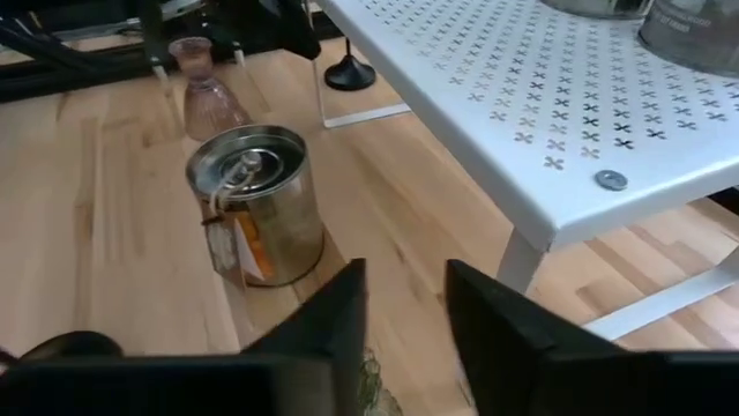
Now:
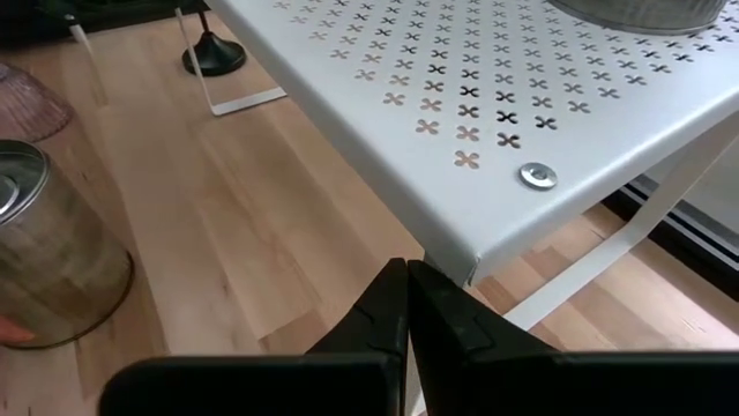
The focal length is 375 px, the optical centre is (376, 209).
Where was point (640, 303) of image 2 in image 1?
out of view
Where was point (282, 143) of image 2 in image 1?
[421, 145]
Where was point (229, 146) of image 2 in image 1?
[377, 145]
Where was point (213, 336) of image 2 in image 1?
[396, 289]
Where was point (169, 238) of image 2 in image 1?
[344, 214]
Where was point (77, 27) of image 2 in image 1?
[240, 51]
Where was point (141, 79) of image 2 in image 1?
[292, 91]
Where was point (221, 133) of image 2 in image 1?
[367, 135]
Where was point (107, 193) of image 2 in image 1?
hidden
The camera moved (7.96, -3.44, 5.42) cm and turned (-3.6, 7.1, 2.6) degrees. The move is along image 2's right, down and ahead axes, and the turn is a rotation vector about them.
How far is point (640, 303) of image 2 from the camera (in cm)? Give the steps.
In image 1: out of view, so can't triangulate
Estimated depth ≈ 24.4 cm
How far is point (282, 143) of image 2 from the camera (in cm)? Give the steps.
In image 1: (421, 145)
Lens distortion: small
Without the rotation = (421, 145) rotated by (3.6, -7.1, -2.6) degrees = (371, 120)
Parallax in x = 371 - 282 = 89 px
Pixels from centre = 371 - 376 = -5 px
Depth = (focal length * move right - pixels from centre * move ahead) / parallax = (375 * 7.96 - (-5) * 5.42) / 89 = (2985 - (-27.1)) / 89 = 3012.1 / 89 = 33.8 cm
